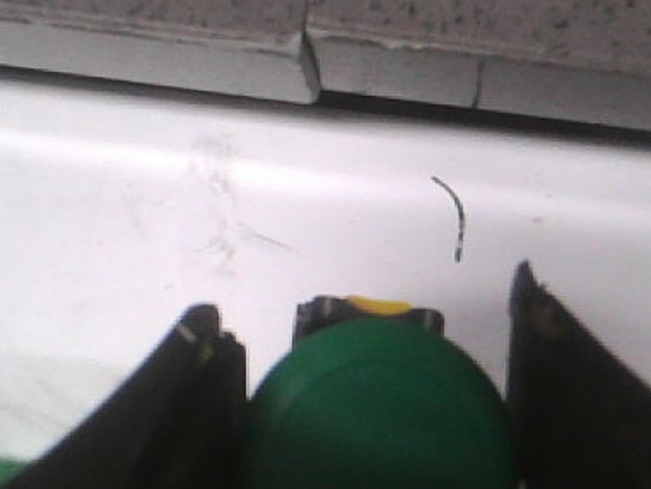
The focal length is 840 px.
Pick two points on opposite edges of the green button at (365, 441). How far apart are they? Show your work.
True size ≈ 2.5 cm
Endpoints: (243, 441), (511, 441)
Apparent size = 511 − 243 = 268 px
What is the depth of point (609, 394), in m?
0.08
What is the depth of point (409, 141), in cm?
26.7
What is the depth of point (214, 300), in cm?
25.8
